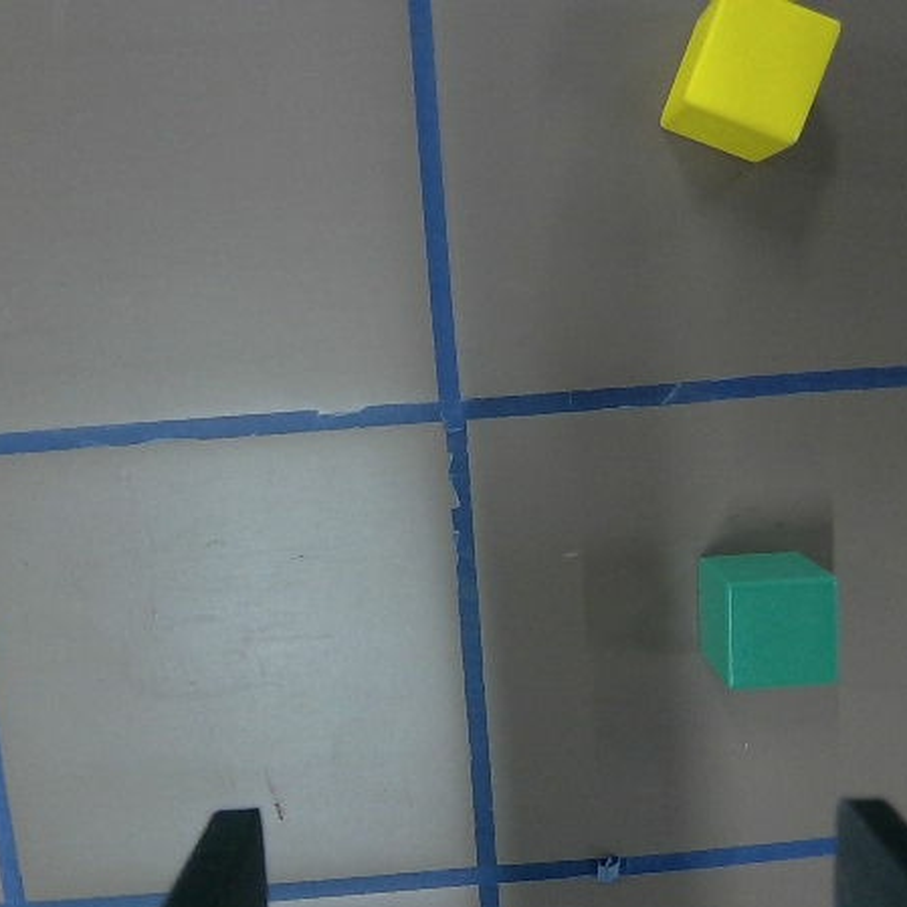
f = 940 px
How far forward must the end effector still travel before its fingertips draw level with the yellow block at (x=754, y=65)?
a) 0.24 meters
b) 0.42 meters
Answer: a
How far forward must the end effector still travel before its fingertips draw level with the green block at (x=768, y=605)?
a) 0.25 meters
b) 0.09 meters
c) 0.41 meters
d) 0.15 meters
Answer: a
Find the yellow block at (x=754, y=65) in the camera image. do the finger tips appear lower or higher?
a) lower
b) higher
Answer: a
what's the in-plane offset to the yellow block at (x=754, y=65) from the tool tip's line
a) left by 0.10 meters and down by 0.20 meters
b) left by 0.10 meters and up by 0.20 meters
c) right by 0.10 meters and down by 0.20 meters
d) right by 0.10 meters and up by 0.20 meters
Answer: d
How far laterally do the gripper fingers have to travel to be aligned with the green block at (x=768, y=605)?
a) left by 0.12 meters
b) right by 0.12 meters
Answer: b
